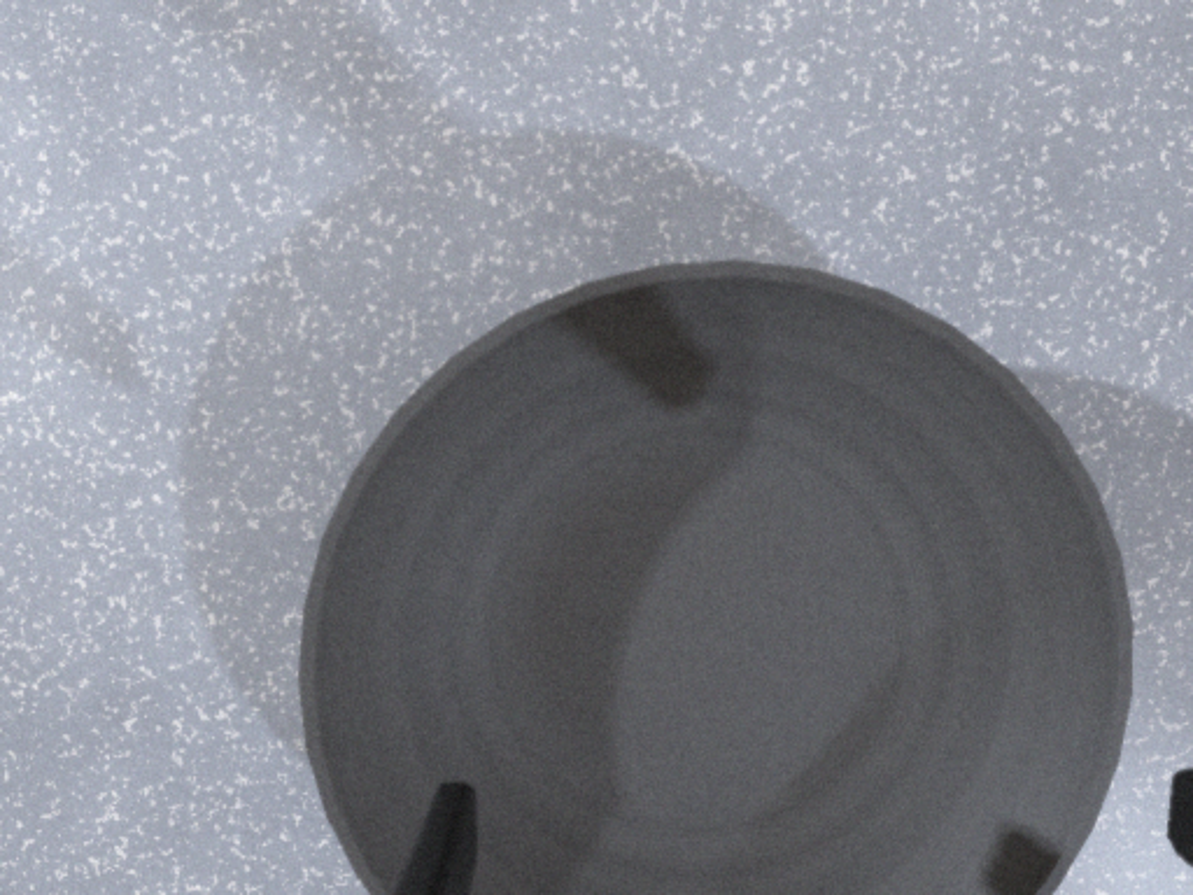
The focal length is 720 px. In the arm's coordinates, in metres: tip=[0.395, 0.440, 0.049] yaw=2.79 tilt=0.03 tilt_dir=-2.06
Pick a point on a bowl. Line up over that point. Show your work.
Bowl: pixel (721, 604)
Where the gripper would land: (730, 639)
Offset right in the picture ≈ -0.003 m
Offset up in the picture ≈ 0.008 m
Picture right, in the arm's axes = (cos(yaw), sin(yaw)) = (cos(2.79), sin(2.79)) = (-0.939, 0.344)
Picture up, in the arm's axes = (-sin(yaw), cos(yaw)) = (-0.344, -0.939)
Move = offset right × picture right + offset up × picture up = -0.003 × (-0.939, 0.344) + 0.008 × (-0.344, -0.939) = (0.000, -0.009) m
New position = tip + move = (0.395, 0.440) + (0.000, -0.009) = (0.395, 0.431) m
Distance to move = √(0.000² + (-0.009)²) = 0.009 m
Lined up already (within 0.02 m)? 0.009 < 0.02, so yes
